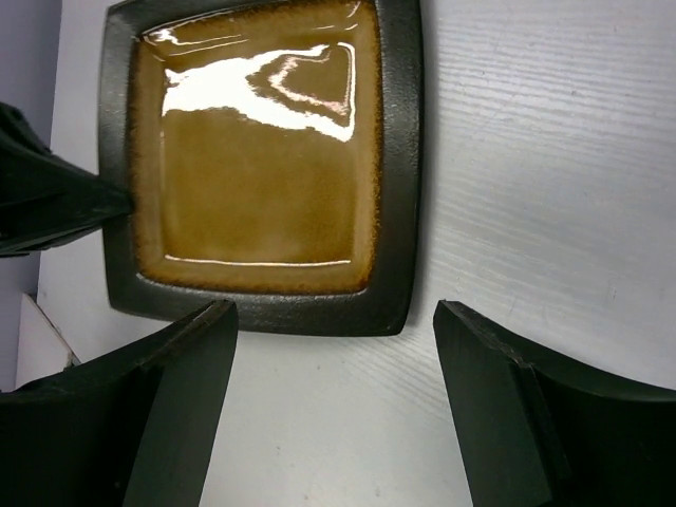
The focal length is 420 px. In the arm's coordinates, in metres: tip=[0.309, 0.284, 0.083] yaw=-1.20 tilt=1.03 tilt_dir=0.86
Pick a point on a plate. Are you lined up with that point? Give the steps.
Plate: at (259, 169)
Where the gripper would land if lowered straight down: (430, 293)
Gap right in the image ≈ -0.095 m
Gap up in the image ≈ 0.070 m
Image right, in the arm's axes = (cos(yaw), sin(yaw)) = (cos(-1.20), sin(-1.20)) = (0.362, -0.932)
Image up, in the arm's axes = (-sin(yaw), cos(yaw)) = (0.932, 0.362)
Move = gap right · image right + gap up · image up = -0.095 · (0.362, -0.932) + 0.070 · (0.932, 0.362) = (0.031, 0.114) m
Goal = tip + move = (0.309, 0.284) + (0.031, 0.114) = (0.340, 0.398) m
Distance to move = √(0.031² + 0.114²) = 0.118 m
Lined up (within 0.02 m)? 0.118 ≥ 0.02, so no
